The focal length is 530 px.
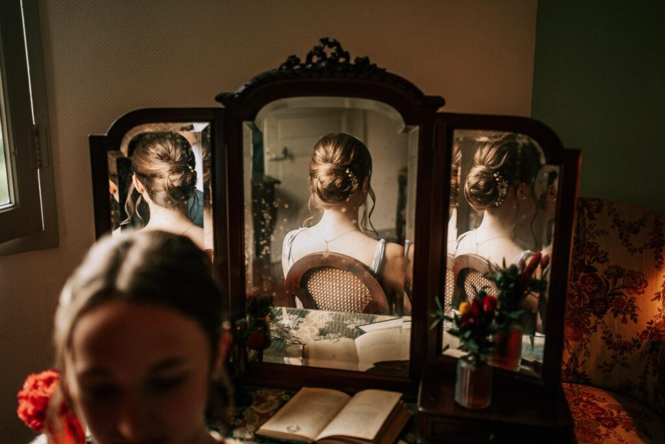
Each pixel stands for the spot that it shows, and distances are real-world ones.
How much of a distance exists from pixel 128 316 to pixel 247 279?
0.88 metres

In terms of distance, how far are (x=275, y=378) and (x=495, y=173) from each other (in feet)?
2.38

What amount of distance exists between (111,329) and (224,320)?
0.15m

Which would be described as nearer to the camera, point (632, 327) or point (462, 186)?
point (462, 186)

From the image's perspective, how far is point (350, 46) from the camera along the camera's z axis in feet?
6.10

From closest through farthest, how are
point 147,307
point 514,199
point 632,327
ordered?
1. point 147,307
2. point 514,199
3. point 632,327

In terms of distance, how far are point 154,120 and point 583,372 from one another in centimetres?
150

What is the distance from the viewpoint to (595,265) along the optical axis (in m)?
1.69

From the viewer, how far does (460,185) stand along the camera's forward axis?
1.19 m

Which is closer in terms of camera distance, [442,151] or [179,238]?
[179,238]

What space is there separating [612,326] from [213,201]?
128 centimetres

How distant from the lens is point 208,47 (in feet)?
5.85

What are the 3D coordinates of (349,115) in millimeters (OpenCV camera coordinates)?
(40, -245, 1225)

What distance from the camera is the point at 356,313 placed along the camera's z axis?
4.42 ft

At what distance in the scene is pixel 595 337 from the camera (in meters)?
1.69

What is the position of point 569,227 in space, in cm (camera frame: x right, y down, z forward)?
(50, 1, 111)

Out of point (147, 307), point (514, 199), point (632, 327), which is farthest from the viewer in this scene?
point (632, 327)

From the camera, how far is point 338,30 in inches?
72.4

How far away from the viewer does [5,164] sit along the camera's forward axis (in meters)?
1.53

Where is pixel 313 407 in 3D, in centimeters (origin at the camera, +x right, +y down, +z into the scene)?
(-4, 42, 121)

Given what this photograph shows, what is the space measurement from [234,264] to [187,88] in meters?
0.78

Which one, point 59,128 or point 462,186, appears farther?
point 59,128

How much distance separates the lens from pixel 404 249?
1.25 m
